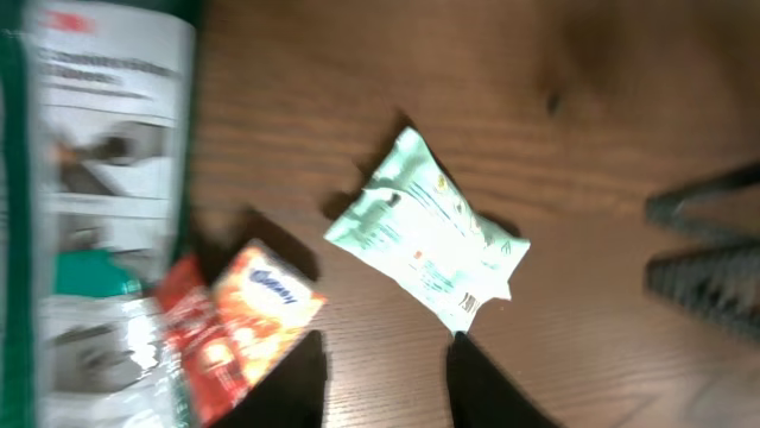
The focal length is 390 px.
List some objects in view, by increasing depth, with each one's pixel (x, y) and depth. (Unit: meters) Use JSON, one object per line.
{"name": "black plastic object", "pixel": [720, 283], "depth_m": 0.133}
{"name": "white plastic packet", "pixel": [113, 366], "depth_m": 0.182}
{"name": "red snack wrapper", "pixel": [214, 376], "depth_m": 0.193}
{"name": "orange snack wrapper", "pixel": [265, 304], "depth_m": 0.205}
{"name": "white plastic packet", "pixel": [410, 222], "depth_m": 0.224}

